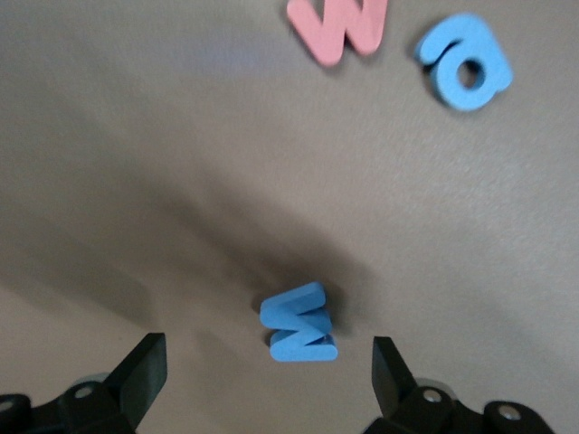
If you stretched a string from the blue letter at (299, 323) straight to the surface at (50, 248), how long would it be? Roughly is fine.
117 mm
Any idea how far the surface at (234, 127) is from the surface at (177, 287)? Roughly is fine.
78 mm
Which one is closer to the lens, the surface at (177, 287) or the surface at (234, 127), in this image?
the surface at (234, 127)
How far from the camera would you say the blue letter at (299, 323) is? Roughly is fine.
160 mm
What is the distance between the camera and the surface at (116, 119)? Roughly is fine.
138 mm
